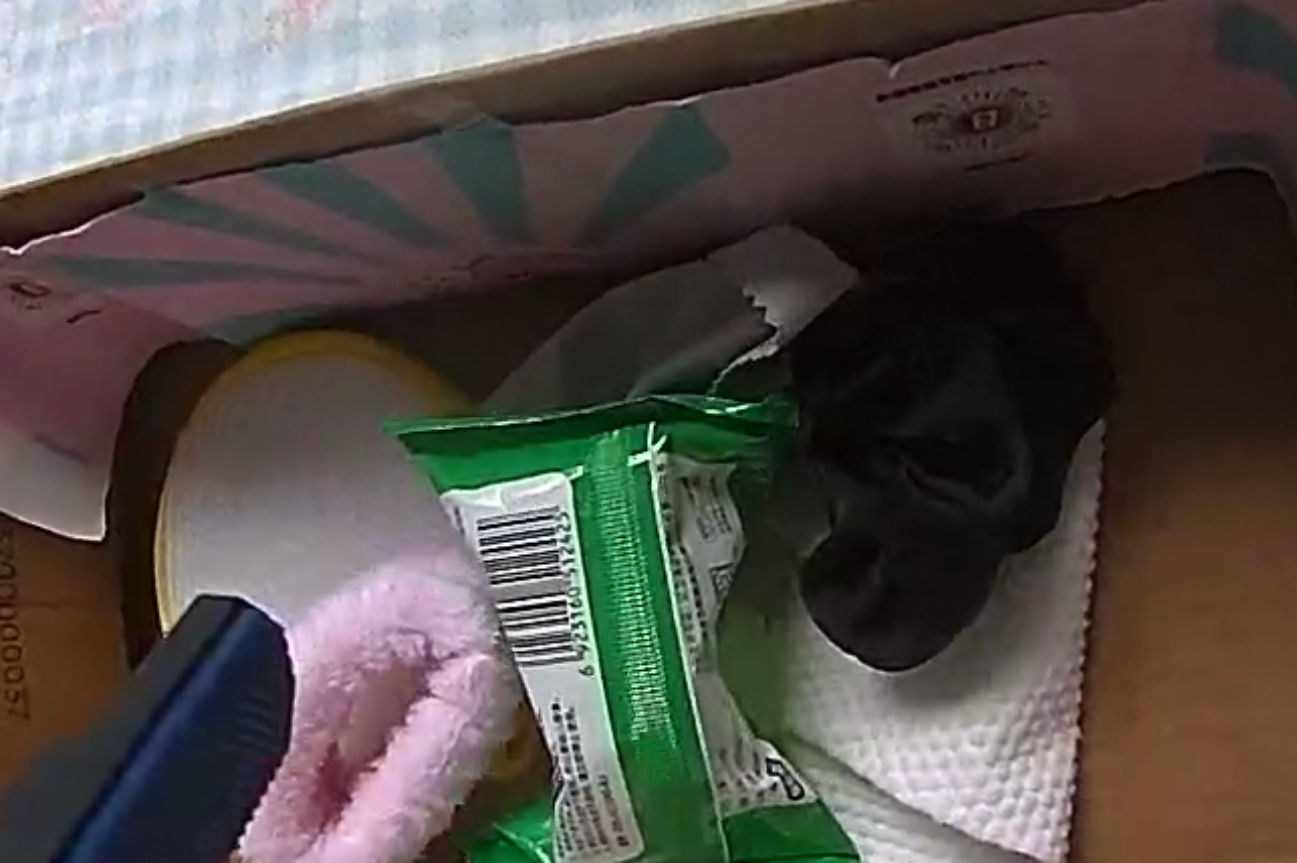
Seen from the camera, does reaching the green wipes pack from its right put the hand between the black scrunchie and the green wipes pack?

Yes.

From the camera's viewpoint, should the black scrunchie be moved right or left to close the sideways gap to the green wipes pack?

Left.

Once the picture is rotated 180 degrees, which would have the larger top-origin y pixel value, the black scrunchie or the green wipes pack?

The black scrunchie.

Calling sorted(objects, key=lambda o: o.y) on pixel coordinates with y pointing down, which is first, the green wipes pack or the black scrunchie?

The black scrunchie.

